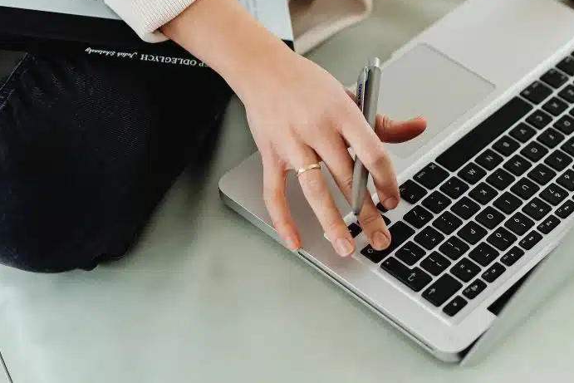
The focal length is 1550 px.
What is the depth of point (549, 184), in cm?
97.7
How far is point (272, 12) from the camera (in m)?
1.019
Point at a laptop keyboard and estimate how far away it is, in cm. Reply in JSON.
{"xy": [521, 175], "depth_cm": 98.0}
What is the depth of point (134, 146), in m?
0.973
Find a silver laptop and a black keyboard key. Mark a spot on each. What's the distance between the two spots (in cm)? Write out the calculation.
Silver laptop: pixel (522, 158), depth ≈ 99.1 cm
Black keyboard key: pixel (483, 134), depth ≈ 100.4 cm
Gap in the image plane ≈ 2.9 cm
Depth gap = 100.4 − 99.1 = 1.3 cm
Total distance = √(gap in the image plane² + depth gap²) = √(2.9² + 1.3²) = 3.2 cm
